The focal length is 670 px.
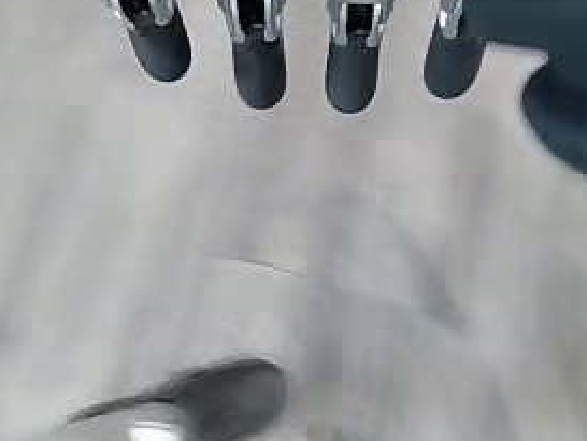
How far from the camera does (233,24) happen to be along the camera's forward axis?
0.172 meters

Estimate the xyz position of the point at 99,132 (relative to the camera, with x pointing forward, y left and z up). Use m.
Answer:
(0.541, 0.154, 0.071)

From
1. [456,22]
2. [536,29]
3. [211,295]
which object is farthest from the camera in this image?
[211,295]

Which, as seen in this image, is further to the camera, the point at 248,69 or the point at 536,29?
the point at 248,69

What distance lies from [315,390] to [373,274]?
104 millimetres

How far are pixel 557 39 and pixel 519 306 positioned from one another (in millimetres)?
541

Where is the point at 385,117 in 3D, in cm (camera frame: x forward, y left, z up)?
(57.7, -8.1, 9.0)

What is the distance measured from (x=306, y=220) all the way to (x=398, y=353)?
5.25 inches

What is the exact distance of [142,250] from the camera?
54.0 centimetres

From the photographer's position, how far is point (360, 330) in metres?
0.554

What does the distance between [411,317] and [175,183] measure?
8.80 inches

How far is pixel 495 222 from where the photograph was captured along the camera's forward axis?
58.2 centimetres

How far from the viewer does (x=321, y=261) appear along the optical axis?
1.820 feet

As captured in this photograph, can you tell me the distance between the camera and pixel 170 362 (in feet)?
1.800

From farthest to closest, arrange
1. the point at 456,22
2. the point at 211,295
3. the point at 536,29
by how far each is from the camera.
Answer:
1. the point at 211,295
2. the point at 456,22
3. the point at 536,29

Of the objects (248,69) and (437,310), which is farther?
(437,310)

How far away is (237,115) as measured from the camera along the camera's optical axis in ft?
1.832

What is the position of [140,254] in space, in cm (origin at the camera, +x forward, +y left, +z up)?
(54.0, 12.0, -2.6)

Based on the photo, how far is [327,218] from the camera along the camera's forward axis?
0.559 m

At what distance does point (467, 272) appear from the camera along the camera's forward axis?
573 mm

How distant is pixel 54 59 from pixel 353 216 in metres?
0.274

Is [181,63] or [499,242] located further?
[499,242]

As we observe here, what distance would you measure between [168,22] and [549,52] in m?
0.108
